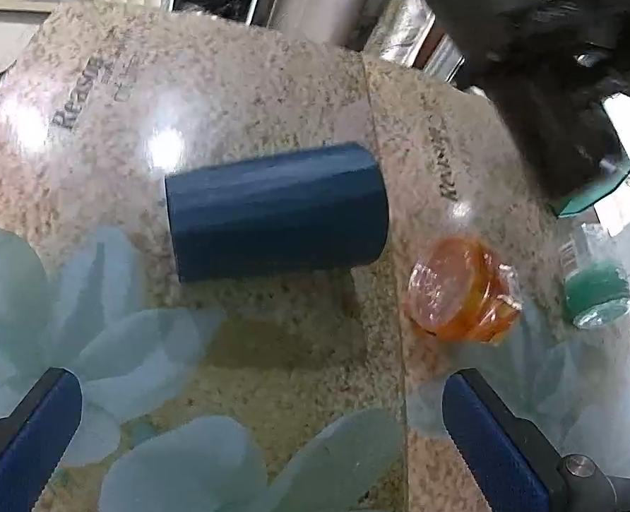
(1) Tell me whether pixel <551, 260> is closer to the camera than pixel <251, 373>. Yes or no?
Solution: no
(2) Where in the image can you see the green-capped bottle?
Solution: <592, 284>
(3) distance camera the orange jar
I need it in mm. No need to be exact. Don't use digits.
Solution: two hundred fifty-one millimetres
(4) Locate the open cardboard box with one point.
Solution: not in frame
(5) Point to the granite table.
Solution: <108, 174>
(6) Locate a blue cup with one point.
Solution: <274, 210>
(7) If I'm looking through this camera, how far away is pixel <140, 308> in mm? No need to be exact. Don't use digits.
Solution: two hundred thirty-six millimetres
